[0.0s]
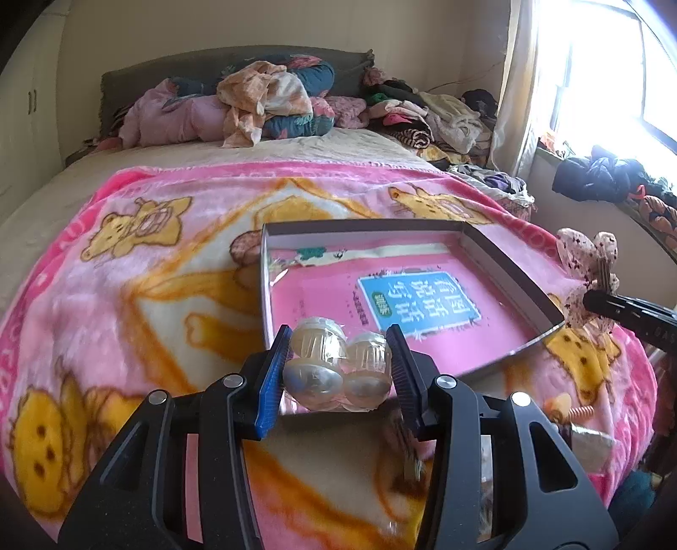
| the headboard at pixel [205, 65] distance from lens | 1217 millimetres |
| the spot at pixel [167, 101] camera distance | 905 millimetres |
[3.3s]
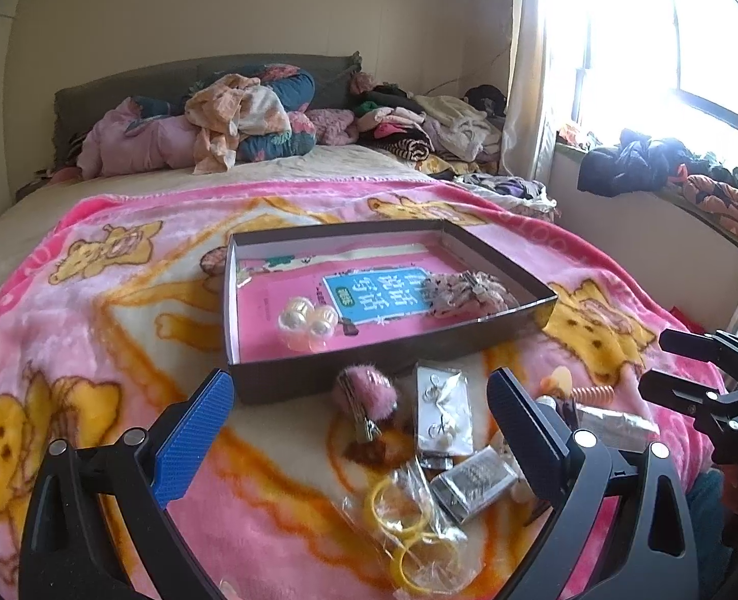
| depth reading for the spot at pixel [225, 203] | 513 millimetres |
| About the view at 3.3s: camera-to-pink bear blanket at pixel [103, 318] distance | 232 millimetres |
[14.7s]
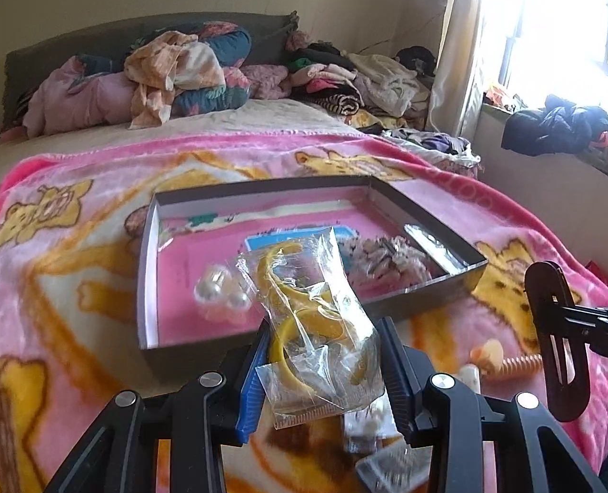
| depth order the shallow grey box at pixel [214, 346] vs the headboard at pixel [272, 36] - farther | the headboard |
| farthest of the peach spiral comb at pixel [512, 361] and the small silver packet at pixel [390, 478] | the peach spiral comb |
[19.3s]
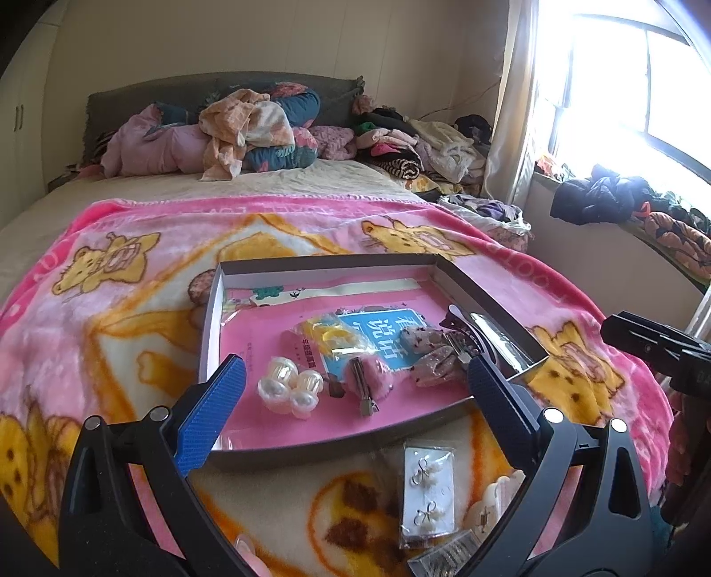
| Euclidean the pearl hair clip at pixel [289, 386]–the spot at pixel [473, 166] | 1806 millimetres |
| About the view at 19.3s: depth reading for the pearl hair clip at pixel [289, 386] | 176 millimetres |
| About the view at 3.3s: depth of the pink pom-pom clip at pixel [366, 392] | 180 millimetres |
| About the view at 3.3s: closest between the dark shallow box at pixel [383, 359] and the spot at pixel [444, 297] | the dark shallow box at pixel [383, 359] |
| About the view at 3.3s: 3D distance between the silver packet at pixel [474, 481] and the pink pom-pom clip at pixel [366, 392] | 84 millimetres |
